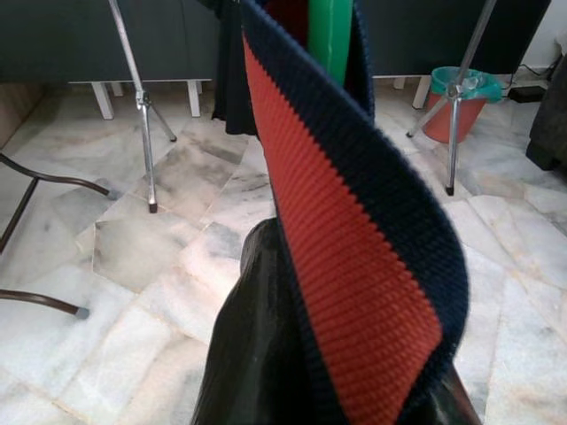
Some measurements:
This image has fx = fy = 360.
**Which one is closer to the lens, the surface at (509,290) or the surface at (83,189), in this image? Format: JSON**
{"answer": "surface at (509,290)"}

**Which of the two, the surface at (540,252) or the surface at (445,176), is further from the camera? Format: JSON**
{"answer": "surface at (445,176)"}

**What is the distance between the camera and the surface at (6,318), in cm? Format: JSON**
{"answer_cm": 86.1}

**Judging from the image, how far is the surface at (159,271) from the surface at (83,189), in cm? Format: JSON**
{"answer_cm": 47.7}

